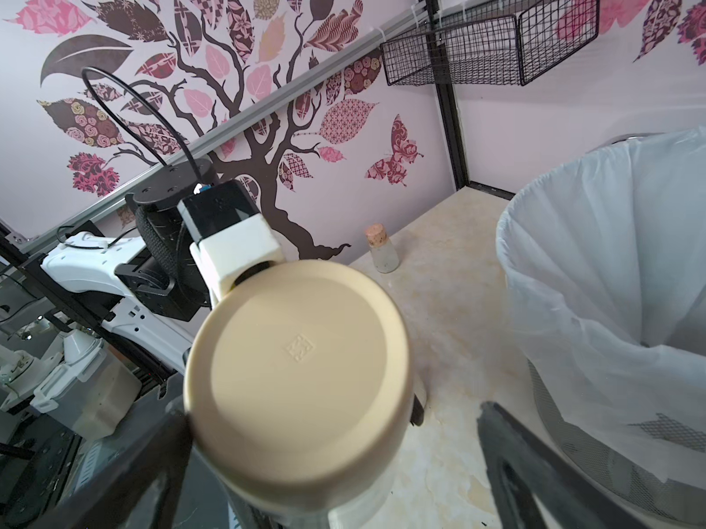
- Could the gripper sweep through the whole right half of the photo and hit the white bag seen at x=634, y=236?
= yes
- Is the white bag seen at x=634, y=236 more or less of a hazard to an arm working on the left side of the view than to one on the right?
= less
